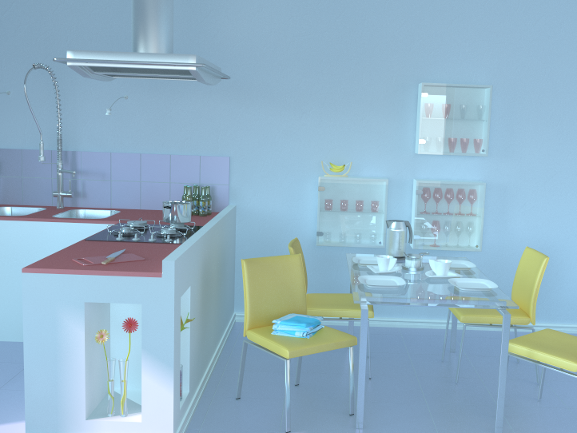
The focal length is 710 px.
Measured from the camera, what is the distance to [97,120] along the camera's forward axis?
4.74 metres

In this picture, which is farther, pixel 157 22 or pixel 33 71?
pixel 33 71

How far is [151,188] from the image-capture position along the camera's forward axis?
15.6 ft

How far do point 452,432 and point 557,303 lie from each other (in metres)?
1.97

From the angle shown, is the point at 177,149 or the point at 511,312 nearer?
the point at 511,312

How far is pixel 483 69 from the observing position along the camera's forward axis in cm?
457

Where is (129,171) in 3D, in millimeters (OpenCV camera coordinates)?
(-1047, -298, 4760)

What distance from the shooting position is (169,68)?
10.8 feet

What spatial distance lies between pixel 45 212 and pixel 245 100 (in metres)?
1.44

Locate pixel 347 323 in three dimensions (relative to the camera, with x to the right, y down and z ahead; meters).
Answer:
(0.40, 0.73, 4.82)

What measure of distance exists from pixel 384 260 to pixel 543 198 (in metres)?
1.59

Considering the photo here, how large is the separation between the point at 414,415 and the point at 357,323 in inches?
59.1

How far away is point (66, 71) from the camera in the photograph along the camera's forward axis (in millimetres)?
4711

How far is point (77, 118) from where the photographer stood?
4746 millimetres

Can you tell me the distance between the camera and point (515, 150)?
4.63 m

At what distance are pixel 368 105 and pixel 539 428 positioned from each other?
2.32 metres

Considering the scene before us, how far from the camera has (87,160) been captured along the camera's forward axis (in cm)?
476

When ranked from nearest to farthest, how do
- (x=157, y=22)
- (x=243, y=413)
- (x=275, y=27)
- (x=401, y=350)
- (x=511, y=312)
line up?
(x=243, y=413), (x=157, y=22), (x=511, y=312), (x=401, y=350), (x=275, y=27)

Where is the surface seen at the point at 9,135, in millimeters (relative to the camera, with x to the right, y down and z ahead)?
(-1835, -533, 4784)

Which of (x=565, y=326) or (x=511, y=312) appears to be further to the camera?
(x=565, y=326)

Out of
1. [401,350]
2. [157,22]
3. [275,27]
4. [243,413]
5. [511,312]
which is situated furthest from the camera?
[275,27]

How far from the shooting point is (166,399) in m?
2.89

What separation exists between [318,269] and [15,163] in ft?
6.97
